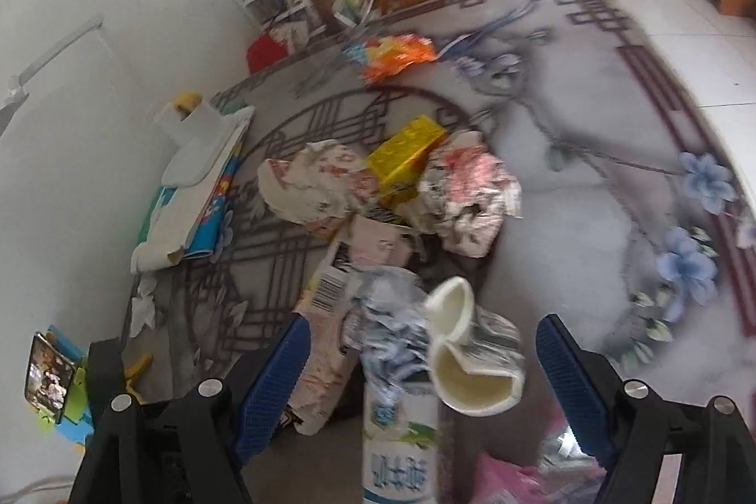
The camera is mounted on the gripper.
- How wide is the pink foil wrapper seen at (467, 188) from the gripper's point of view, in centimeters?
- 6.7 cm
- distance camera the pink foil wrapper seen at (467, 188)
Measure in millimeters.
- 242 mm
